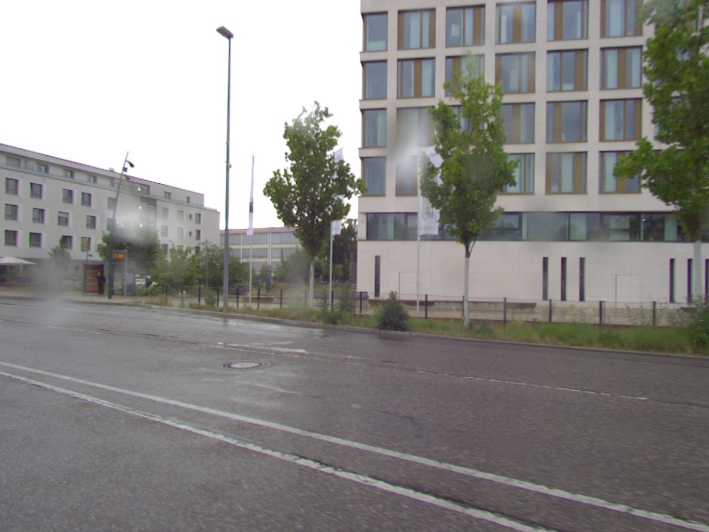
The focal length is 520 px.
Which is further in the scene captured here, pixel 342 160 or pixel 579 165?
pixel 579 165

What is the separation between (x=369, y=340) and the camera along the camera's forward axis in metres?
11.6

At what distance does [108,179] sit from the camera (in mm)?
77872

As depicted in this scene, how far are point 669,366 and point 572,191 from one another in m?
26.6

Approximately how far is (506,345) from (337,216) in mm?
7528

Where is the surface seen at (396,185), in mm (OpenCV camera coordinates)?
(2881, -5371, 35488)

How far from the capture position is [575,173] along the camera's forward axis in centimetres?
3361

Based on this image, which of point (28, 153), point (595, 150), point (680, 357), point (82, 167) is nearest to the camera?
point (680, 357)

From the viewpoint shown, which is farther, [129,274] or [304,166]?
[129,274]

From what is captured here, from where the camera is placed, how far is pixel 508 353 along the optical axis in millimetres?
9448

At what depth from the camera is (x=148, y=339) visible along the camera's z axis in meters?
12.3

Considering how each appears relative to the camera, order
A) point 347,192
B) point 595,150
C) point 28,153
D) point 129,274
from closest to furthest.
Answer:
point 347,192
point 595,150
point 129,274
point 28,153

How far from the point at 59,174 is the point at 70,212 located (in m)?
5.42

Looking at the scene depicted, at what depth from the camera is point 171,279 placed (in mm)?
38818

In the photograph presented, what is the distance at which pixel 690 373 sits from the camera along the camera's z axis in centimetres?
943

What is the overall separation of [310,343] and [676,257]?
31069mm

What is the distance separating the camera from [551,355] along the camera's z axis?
936 cm

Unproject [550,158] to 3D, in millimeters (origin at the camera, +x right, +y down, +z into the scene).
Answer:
(12805, -6856, 33935)

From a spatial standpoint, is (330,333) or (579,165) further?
(579,165)

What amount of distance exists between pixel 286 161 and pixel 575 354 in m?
9.64

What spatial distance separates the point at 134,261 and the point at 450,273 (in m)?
26.5

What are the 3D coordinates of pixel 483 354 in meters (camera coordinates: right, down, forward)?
(2.81, 1.88, 11.28)

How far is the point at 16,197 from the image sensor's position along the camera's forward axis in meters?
62.2
